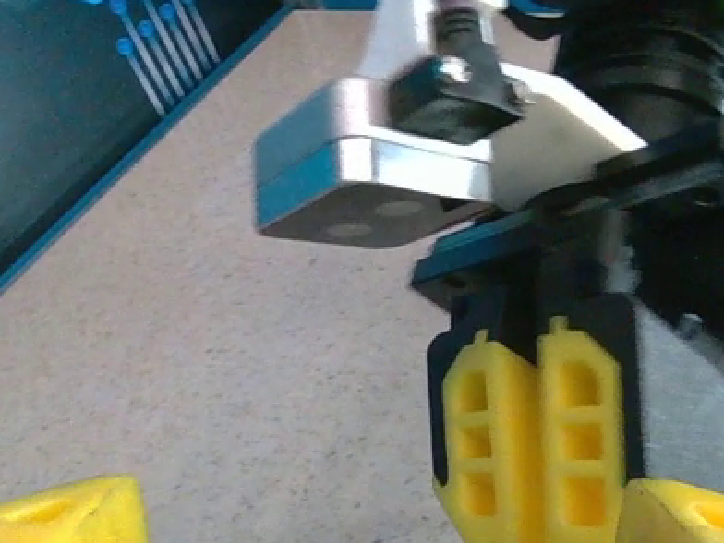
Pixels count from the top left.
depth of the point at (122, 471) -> Estimated at 49.1 cm.
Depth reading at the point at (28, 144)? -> I'd estimate 71.1 cm.
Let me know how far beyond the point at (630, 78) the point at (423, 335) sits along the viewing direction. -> Around 31.6 cm, I think.
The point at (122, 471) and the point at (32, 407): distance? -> roughly 11.6 cm
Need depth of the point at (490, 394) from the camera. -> Estimated at 17.0 cm.
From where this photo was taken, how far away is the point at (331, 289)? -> Somewhere near 55.8 cm.
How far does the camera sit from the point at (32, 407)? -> I'd estimate 55.6 cm.
